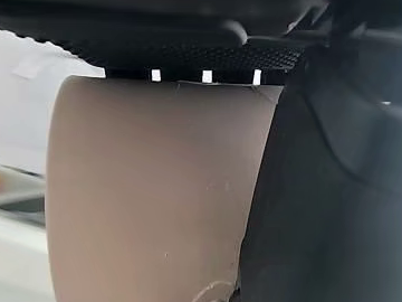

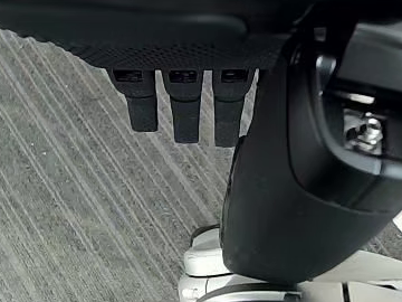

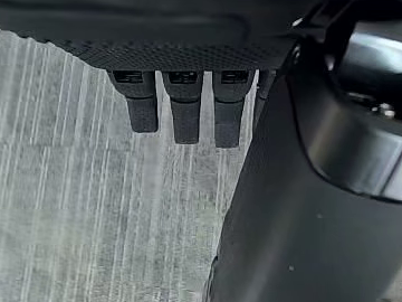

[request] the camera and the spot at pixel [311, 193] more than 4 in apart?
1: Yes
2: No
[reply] 2
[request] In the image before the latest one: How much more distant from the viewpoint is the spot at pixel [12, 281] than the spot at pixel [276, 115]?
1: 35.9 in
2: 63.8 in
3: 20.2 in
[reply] 3
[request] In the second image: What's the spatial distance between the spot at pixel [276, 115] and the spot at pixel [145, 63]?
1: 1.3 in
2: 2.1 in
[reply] 1
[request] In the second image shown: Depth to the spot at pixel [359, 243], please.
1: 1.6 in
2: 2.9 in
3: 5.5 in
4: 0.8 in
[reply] 2
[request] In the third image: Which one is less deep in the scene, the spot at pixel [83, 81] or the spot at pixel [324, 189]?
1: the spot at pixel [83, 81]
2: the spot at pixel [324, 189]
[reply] 2
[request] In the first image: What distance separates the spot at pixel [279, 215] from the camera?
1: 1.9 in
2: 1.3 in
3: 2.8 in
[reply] 3
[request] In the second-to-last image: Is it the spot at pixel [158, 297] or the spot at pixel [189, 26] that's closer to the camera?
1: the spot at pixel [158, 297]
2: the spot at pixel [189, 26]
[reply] 2
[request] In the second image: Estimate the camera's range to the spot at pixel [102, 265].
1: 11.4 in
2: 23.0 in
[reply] 2
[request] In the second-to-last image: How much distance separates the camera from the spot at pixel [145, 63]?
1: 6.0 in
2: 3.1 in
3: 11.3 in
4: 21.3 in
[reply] 2
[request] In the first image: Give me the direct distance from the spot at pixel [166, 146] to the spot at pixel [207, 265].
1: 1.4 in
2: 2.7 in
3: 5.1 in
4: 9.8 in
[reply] 1
